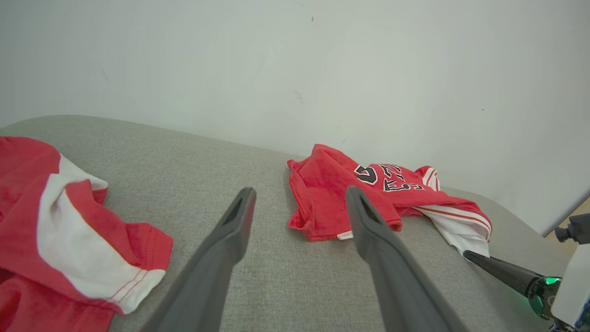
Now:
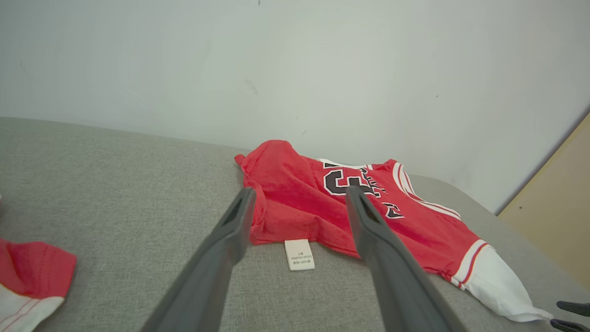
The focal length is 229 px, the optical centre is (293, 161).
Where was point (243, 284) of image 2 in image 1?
[305, 275]
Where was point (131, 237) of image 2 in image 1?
[210, 226]
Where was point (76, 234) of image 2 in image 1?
[167, 219]
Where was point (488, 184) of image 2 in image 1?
[536, 204]
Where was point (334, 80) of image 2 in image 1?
[378, 90]
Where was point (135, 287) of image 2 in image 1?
hidden
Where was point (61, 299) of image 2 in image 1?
[163, 271]
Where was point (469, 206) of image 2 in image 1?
[516, 225]
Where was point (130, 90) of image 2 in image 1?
[191, 96]
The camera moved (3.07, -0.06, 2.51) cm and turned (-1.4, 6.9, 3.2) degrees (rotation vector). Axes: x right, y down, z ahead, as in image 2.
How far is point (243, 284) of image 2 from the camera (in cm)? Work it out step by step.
In image 1: (305, 275)
Lens distortion: small
Corrected for the turn = (305, 275) rotated by (1.4, -6.9, -3.2) degrees = (284, 268)
Shift in x = 284 − 243 = 41 px
Pixels from centre = 284 − 293 = -9 px
Depth = (focal length × move right − pixels from centre × move ahead) / shift = (229 × 3.07 − (-9) × 2.51) / 41 = (703.03 − (-22.59)) / 41 = 725.62 / 41 = 17.7 cm
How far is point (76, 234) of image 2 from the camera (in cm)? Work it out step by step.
In image 1: (167, 219)
Lens distortion: too large to triangulate
Depth ≈ 17.0 cm
